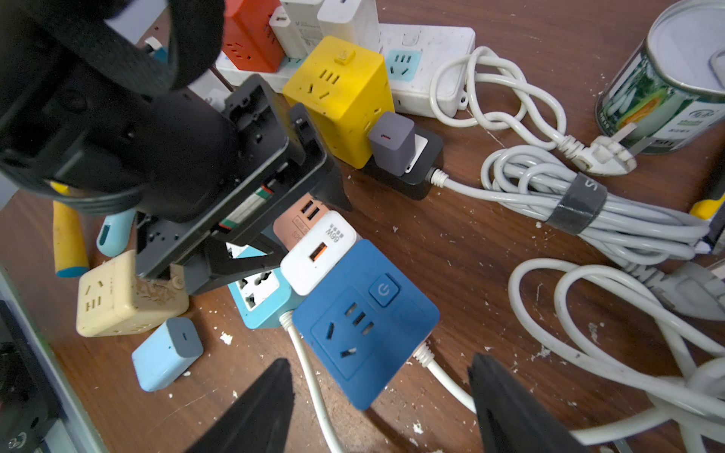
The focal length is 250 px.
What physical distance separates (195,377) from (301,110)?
0.839ft

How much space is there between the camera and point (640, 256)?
17.4cm

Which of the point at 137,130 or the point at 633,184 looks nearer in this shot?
the point at 137,130

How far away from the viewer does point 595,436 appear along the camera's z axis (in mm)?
157

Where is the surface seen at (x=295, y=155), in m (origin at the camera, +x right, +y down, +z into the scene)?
(-0.036, -0.033, 0.124)

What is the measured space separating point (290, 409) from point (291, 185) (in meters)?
0.09

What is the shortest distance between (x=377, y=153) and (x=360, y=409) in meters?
0.17

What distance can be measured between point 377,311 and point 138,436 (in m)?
0.28

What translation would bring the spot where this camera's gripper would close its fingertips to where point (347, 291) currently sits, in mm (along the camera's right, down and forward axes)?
(-13, -16, 53)

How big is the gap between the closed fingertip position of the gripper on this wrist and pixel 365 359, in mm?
42

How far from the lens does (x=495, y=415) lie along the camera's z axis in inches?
2.99

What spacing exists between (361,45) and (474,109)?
0.379ft

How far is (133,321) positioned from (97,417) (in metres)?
0.12

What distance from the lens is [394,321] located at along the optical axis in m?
0.14

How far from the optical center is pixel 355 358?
5.35 inches

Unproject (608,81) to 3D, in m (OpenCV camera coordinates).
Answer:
(0.221, -0.126, 0.233)

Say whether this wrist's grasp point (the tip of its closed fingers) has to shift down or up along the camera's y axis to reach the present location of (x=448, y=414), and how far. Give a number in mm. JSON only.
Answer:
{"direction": "down", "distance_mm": 80}

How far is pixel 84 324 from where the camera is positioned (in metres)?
0.22

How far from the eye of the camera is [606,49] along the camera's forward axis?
0.24 meters

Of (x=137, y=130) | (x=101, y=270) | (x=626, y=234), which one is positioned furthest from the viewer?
(x=101, y=270)

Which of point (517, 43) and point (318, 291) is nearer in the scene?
point (318, 291)

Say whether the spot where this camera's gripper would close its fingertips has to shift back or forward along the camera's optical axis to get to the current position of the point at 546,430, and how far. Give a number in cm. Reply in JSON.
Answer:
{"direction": "back", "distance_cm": 3.6}

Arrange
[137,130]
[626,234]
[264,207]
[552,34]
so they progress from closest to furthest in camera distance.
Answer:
[137,130] → [264,207] → [626,234] → [552,34]

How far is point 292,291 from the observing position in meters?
0.21

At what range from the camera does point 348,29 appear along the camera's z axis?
0.692 feet

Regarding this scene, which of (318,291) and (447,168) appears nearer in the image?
(318,291)

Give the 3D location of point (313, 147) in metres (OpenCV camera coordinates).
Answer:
(-0.030, -0.041, 0.139)
